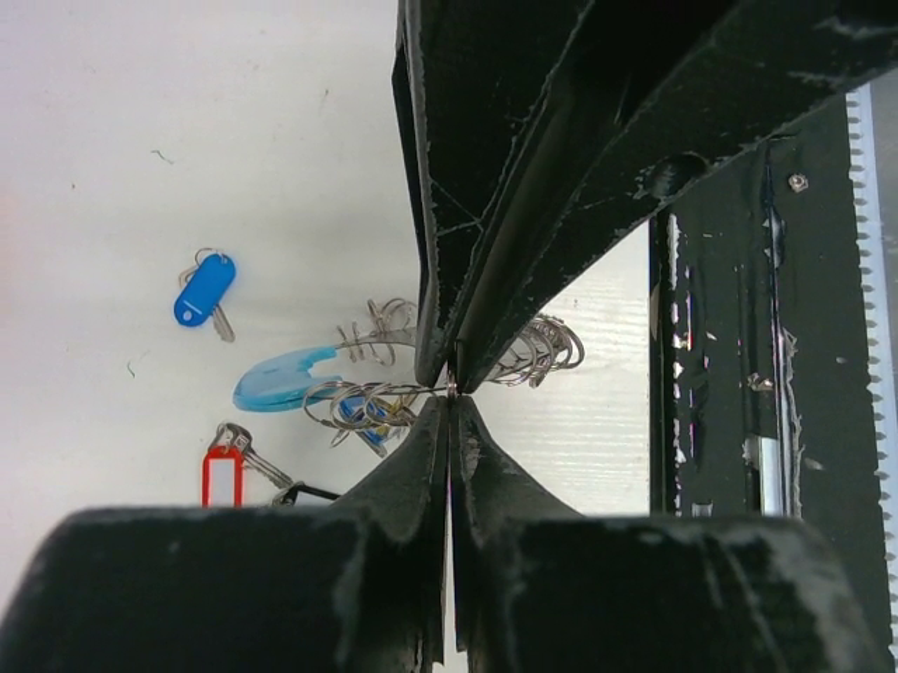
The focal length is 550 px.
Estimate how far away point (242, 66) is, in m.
0.353
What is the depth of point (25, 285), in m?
0.330
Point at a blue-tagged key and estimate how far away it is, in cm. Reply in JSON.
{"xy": [211, 281], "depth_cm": 32.3}
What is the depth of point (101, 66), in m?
0.354
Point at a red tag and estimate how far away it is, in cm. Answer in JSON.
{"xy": [222, 463], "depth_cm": 30.7}
